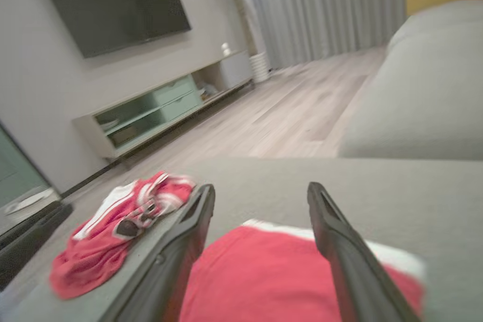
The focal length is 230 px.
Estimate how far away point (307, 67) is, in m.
3.183
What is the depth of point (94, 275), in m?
0.314
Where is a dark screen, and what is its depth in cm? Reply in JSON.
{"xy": [117, 13], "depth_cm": 193.8}
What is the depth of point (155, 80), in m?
2.349
